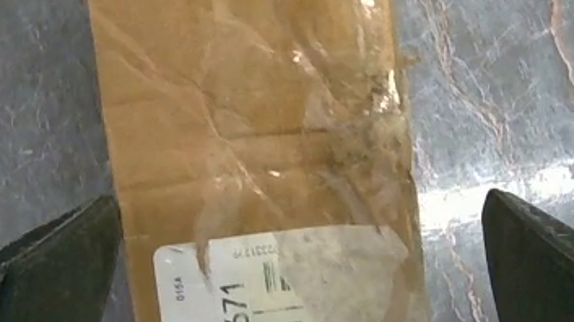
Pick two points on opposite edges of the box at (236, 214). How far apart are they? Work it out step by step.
Physical size: about 6.8 cm
Edges: (125, 226), (413, 195)
Size in pixels = sqrt((413 - 125)^2 + (226 - 195)^2) = 290 px
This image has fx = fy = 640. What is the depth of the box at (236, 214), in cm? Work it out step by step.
Depth = focal length * physical size / size in pixels = 640 * 6.8 / 290 = 15.0 cm
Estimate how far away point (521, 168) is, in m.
0.23
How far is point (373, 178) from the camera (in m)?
0.15
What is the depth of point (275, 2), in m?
0.15
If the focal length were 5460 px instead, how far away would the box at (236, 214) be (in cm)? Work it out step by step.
Depth = focal length * physical size / size in pixels = 5460 * 6.8 / 290 = 128.0 cm
